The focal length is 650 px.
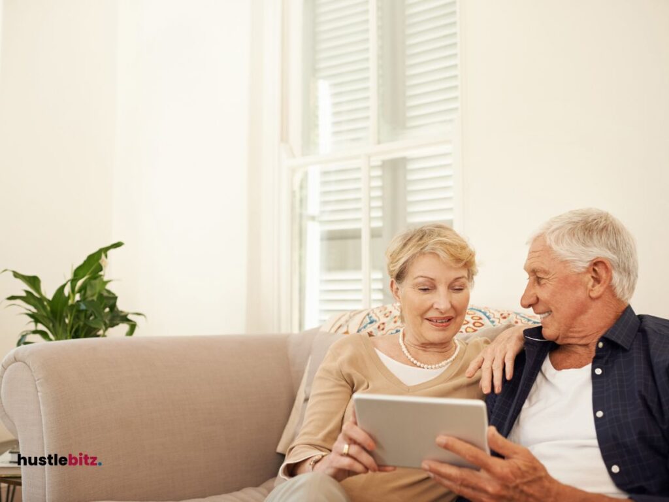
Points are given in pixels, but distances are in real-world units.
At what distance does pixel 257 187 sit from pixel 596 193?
160 centimetres

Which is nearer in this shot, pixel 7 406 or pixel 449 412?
pixel 449 412

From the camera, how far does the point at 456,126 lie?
8.26 feet

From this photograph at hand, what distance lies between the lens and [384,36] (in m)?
2.86

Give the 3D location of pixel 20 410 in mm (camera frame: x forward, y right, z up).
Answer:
(1544, -743, -378)

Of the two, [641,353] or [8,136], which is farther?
[8,136]

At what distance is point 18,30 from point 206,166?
1.14 meters

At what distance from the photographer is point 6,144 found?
10.3 feet

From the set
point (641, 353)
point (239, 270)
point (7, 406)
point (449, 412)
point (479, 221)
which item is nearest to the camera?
point (449, 412)

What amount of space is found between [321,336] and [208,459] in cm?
50

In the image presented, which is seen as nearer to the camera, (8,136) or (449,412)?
(449,412)

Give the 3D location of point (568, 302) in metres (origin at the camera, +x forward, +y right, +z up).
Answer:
(1.41, 0.50, -0.11)

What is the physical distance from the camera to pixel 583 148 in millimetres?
2141

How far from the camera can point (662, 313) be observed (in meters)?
1.97

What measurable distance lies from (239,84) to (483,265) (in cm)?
153

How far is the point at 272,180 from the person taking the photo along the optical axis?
313cm

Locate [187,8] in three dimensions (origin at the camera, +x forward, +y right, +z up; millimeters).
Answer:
(3373, -762, 1252)

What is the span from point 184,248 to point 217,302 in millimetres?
362

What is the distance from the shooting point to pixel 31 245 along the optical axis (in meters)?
3.21

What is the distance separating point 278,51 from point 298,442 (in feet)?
7.07

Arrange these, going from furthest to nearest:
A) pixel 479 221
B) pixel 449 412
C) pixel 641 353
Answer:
pixel 479 221 > pixel 641 353 > pixel 449 412

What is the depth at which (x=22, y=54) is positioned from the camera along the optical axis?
3240mm

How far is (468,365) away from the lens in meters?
1.62
